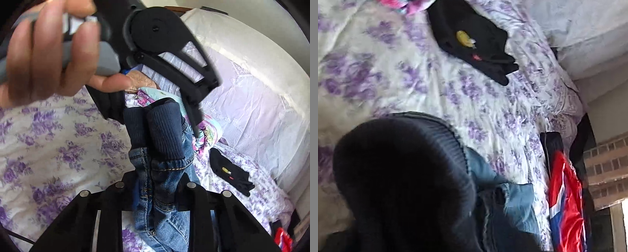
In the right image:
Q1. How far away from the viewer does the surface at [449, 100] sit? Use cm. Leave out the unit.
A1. 38.3

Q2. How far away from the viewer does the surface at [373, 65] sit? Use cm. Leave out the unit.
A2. 25.0

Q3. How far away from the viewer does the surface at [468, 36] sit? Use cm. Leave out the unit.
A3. 49.5

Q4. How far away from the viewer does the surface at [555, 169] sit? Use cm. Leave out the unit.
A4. 74.5

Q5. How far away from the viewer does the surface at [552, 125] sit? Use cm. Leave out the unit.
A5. 98.5

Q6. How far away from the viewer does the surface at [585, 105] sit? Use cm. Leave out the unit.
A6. 118.2

